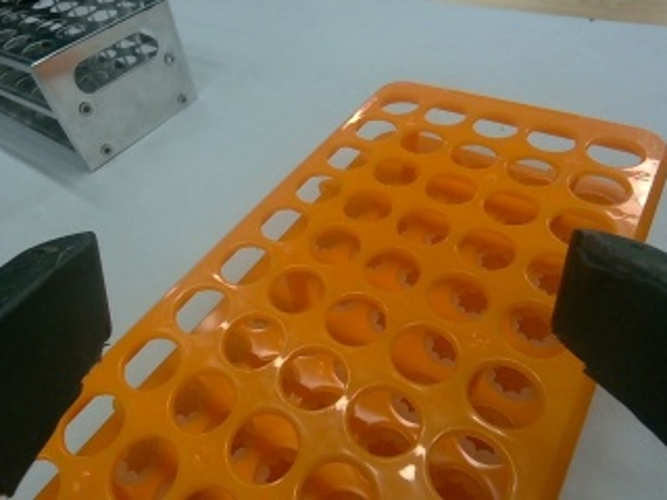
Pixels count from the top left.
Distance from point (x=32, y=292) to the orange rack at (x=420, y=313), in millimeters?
They're about 103mm apart.
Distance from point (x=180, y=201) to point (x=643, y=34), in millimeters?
They're about 336mm apart.
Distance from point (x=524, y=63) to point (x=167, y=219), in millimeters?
They're about 262mm apart.
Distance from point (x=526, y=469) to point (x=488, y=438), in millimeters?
They're about 10mm apart.
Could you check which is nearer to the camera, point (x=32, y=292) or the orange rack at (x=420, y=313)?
That would be point (x=32, y=292).
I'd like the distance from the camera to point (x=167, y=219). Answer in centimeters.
It's roughly 24.9cm from the lens.
